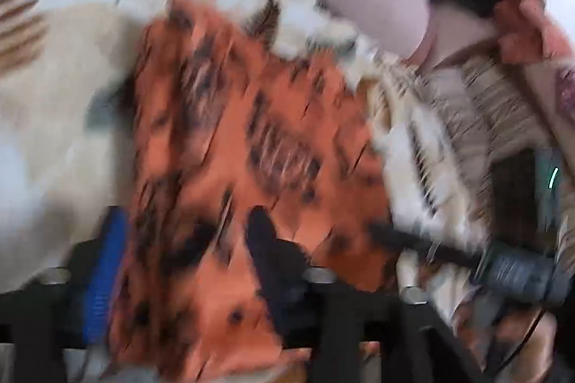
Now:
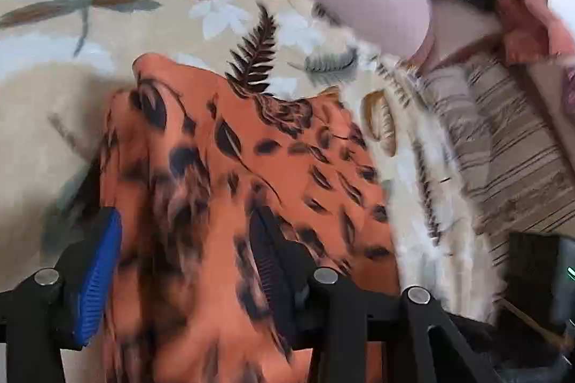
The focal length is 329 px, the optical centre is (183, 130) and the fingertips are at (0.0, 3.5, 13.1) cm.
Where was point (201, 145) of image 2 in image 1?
[219, 55]
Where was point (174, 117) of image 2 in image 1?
[198, 29]
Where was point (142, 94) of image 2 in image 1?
[173, 18]
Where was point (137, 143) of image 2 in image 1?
[169, 48]
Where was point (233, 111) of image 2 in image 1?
[245, 46]
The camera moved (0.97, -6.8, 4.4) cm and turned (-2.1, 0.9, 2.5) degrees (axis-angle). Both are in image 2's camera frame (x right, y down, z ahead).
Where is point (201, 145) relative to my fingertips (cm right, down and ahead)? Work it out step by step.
Same point in image 1: (219, 55)
Lens distortion: small
Without the rotation = (219, 55) rotated by (2.1, -0.9, -2.5) degrees = (210, 41)
Parallax in y = 41 - 145 = -104 px
Pixels from centre = 41 - 130 = -89 px
Depth = (focal length * move down - pixels from centre * move ahead) / parallax = (329 * (-6.8) - (-89) * 4.4) / (-104) = (-2237.2 - (-391.6)) / (-104) = -1845.6 / (-104) = 17.7 cm
Right of the camera = (x - centre x) * depth / focal length = (201 - 183) * 17.7 / 329 = 1.0 cm
Down from the camera = (y - centre y) * depth / focal length = (145 - 130) * 17.7 / 329 = 0.8 cm
From the fingertips = (right, down, depth) - fingertips = (1.0, 0.8, 17.7) - (0.0, 3.5, 13.1) = (1.0, -2.7, 4.6) cm
Between the fingers? no
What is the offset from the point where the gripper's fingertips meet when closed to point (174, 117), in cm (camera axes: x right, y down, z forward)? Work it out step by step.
Same point in image 1: (198, 29)
Lens distortion: small
Without the rotation = (198, 29) rotated by (2.1, -0.9, -2.5) degrees = (188, 15)
Parallax in y = 15 - 117 = -102 px
Pixels from centre = 15 - 130 = -115 px
Depth = (focal length * move down - pixels from centre * move ahead) / parallax = (329 * (-6.8) - (-115) * 4.4) / (-102) = (-2237.2 - (-506)) / (-102) = -1731.2 / (-102) = 17.0 cm
Right of the camera = (x - centre x) * depth / focal length = (174 - 183) * 17.0 / 329 = -0.5 cm
Down from the camera = (y - centre y) * depth / focal length = (117 - 130) * 17.0 / 329 = -0.7 cm
From the fingertips = (right, down, depth) - fingertips = (-0.5, -0.7, 17.0) - (0.0, 3.5, 13.1) = (-0.5, -4.2, 3.9) cm
Between the fingers? no
